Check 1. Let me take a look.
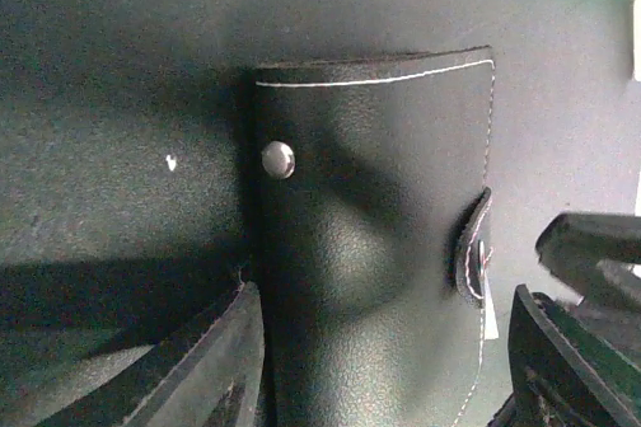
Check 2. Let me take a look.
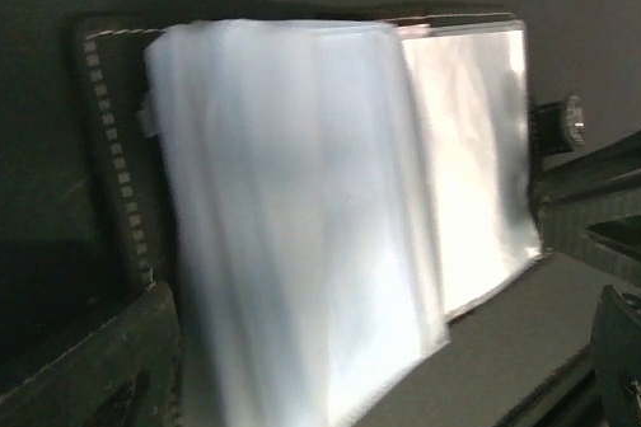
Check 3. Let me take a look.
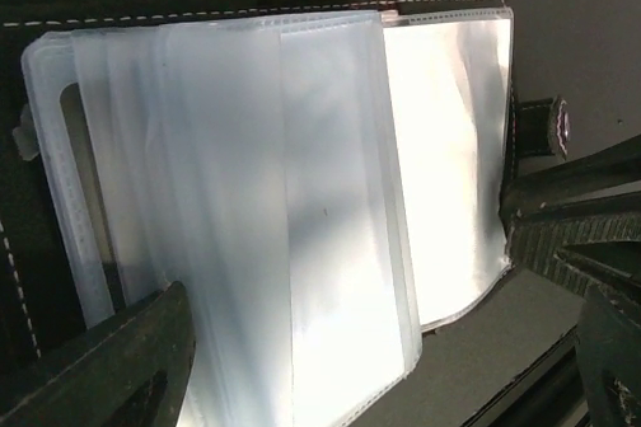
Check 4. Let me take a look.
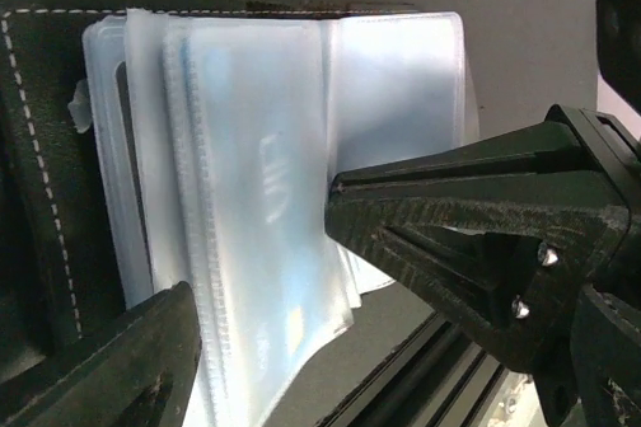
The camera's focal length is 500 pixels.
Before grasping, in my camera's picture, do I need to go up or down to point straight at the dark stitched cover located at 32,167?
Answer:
Up
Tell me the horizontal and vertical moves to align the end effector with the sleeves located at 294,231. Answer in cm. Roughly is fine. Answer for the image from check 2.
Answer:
Left 2 centimeters, then up 1 centimeter
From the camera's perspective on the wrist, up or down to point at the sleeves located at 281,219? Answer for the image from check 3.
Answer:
Up
